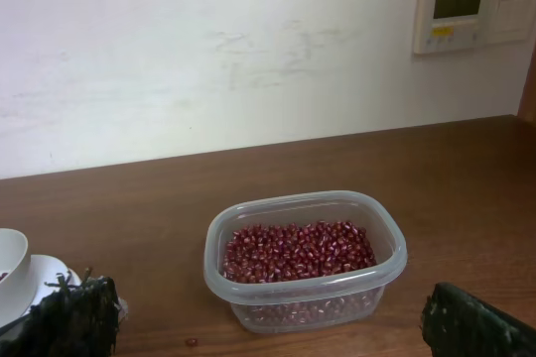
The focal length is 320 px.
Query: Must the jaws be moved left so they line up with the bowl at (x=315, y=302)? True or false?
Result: False
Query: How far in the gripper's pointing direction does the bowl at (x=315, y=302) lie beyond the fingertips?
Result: Around 114 millimetres
